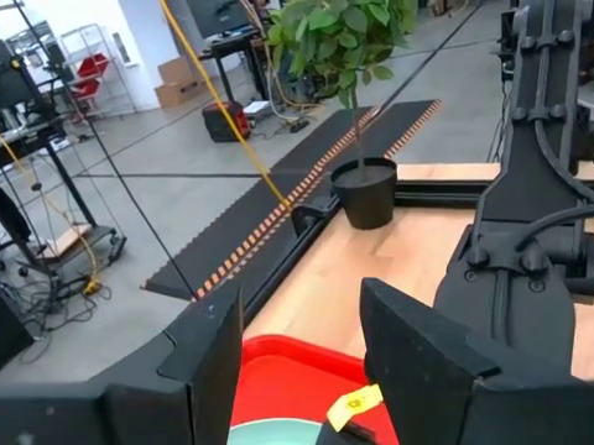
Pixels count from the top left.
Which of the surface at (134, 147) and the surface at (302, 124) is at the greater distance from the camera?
the surface at (134, 147)
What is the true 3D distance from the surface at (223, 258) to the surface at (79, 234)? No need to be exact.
4 ft
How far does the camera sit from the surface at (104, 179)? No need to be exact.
14 ft
